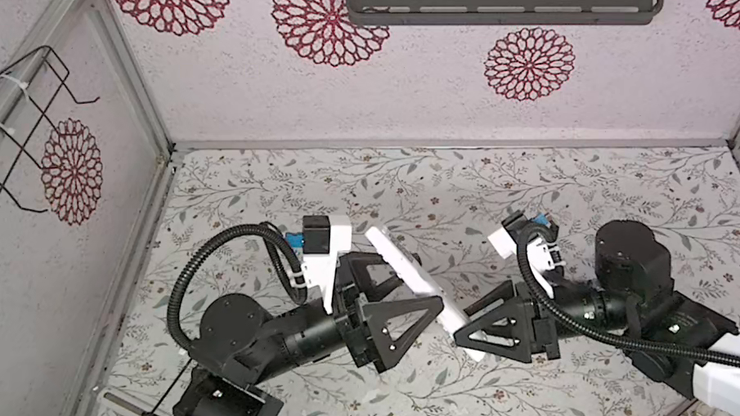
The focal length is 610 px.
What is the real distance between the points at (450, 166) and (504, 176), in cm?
10.9
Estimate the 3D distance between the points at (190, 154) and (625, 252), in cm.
95.0
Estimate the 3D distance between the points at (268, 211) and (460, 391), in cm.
49.0
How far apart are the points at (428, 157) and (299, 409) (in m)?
0.55
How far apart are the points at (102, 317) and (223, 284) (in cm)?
22.1
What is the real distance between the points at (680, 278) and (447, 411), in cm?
46.5
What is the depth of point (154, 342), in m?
0.96
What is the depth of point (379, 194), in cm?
115.6
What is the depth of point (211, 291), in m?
1.02
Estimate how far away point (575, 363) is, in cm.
94.0
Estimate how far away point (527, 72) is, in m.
1.16
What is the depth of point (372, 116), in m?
1.24
